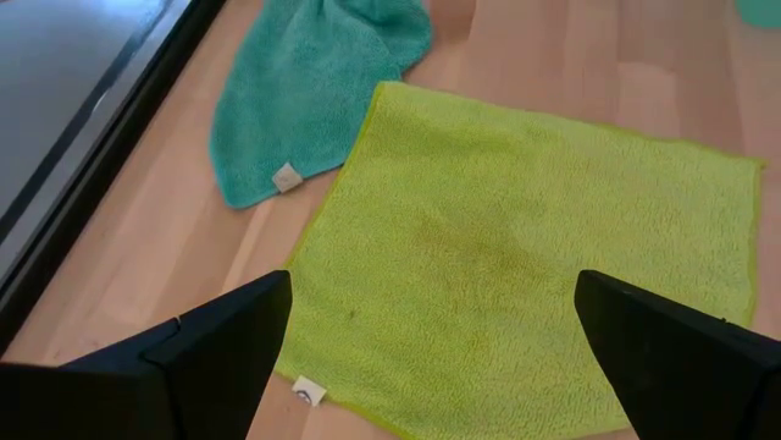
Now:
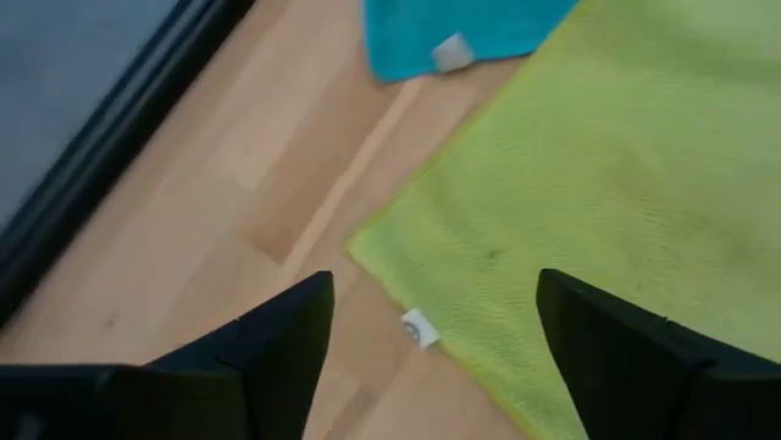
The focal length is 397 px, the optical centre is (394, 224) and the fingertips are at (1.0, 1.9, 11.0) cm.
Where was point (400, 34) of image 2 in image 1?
[245, 172]
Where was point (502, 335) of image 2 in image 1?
[373, 373]
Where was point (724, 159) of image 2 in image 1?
[481, 203]
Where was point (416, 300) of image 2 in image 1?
[301, 368]
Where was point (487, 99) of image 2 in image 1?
[320, 203]
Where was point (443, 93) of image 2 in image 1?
[287, 207]
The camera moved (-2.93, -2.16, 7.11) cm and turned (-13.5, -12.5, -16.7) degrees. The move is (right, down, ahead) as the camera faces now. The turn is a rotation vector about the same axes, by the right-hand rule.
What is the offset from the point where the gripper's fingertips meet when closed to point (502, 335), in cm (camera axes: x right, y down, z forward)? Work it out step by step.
Match in image 1: (373, 373)
Lens distortion: small
Without the rotation = (373, 373) rotated by (13.5, 12.5, 16.7) degrees = (431, 275)
Parallax in x = 431 - 502 = -71 px
Pixels from centre = 431 - 394 = 37 px
Depth = (focal length × move right - pixels from centre × move ahead) / parallax = (397 × (-2.93) - 37 × 7.11) / (-71) = (-1163.21 - 263.07) / (-71) = -1426.28 / (-71) = 20.1 cm
Right of the camera = (x - centre x) × depth / focal length = (502 - 394) × 20.1 / 397 = 5.5 cm
Down from the camera = (y - centre y) × depth / focal length = (335 - 224) × 20.1 / 397 = 5.6 cm
From the fingertips = (right, down, depth) - fingertips = (5.5, 5.6, 20.1) - (1.0, 1.9, 11.0) = (4.5, 3.7, 9.1) cm
Is that point where the fingertips would close? no
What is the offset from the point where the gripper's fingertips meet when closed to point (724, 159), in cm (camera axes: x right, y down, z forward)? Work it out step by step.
Match in image 1: (481, 203)
Lens distortion: small
Without the rotation = (481, 203) rotated by (13.5, 12.5, 16.7) degrees = (599, 145)
Parallax in x = 599 - 724 = -125 px
Pixels from centre = 599 - 394 = 205 px
Depth = (focal length × move right - pixels from centre × move ahead) / parallax = (397 × (-2.93) - 205 × 7.11) / (-125) = (-1163.21 - 1457.55) / (-125) = -2620.76 / (-125) = 21.0 cm
Right of the camera ≈ 17.7 cm
Down from the camera ≈ -3.5 cm
From the fingertips = (right, down, depth) - fingertips = (17.7, -3.5, 21.0) - (1.0, 1.9, 11.0) = (16.7, -5.4, 10.0) cm
Is that point where the fingertips would close? no
